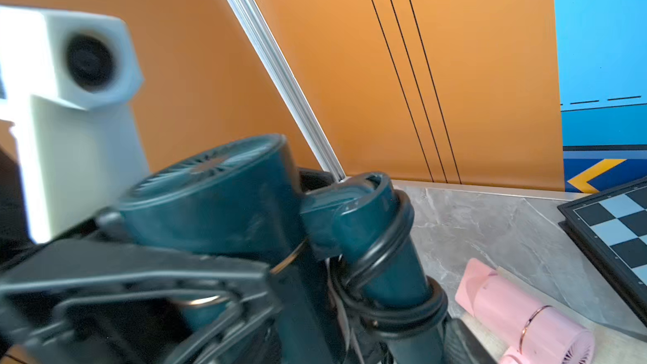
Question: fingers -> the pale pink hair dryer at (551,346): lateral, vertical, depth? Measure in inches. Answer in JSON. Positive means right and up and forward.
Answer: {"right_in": 7.6, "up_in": -7.3, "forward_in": 4.8}

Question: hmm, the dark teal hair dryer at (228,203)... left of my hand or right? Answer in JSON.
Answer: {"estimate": "left"}

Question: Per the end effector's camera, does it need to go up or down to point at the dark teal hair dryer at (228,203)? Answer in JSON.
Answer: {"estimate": "up"}

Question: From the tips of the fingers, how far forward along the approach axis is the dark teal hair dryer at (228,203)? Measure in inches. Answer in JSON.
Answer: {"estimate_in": 0.9}

